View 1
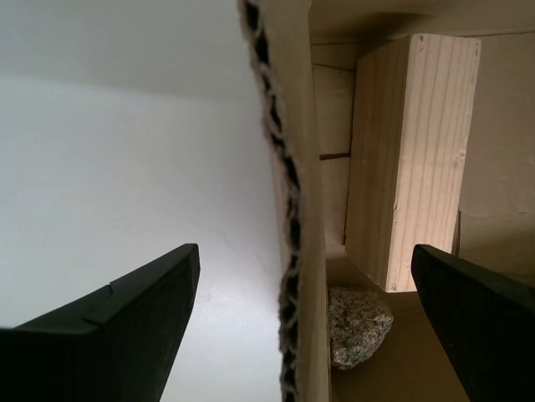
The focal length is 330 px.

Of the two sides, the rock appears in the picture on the right.
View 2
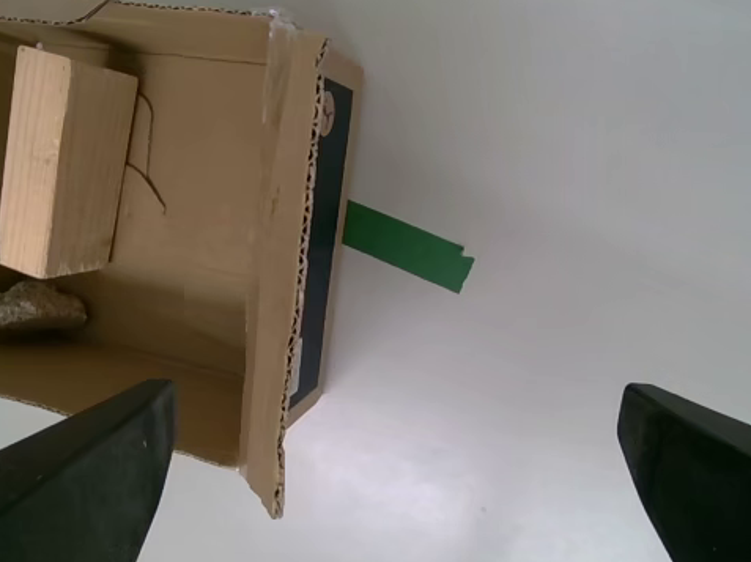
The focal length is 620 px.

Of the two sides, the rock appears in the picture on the left.
